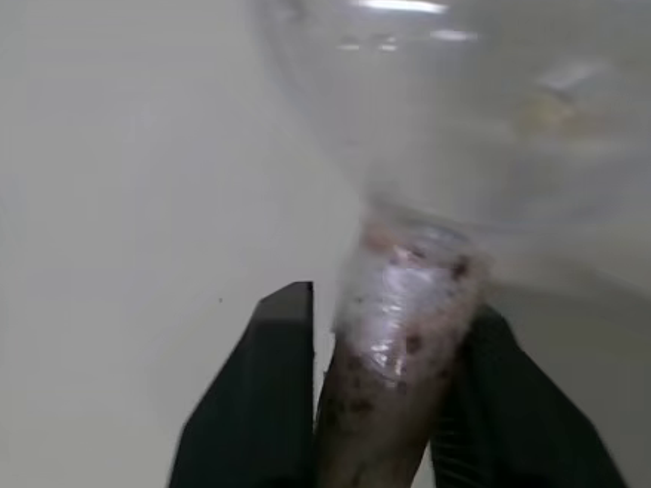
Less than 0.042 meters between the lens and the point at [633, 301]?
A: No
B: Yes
A
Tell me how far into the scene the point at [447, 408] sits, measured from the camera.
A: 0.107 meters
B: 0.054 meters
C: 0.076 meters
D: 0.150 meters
C
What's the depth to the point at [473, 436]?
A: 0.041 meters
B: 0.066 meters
B
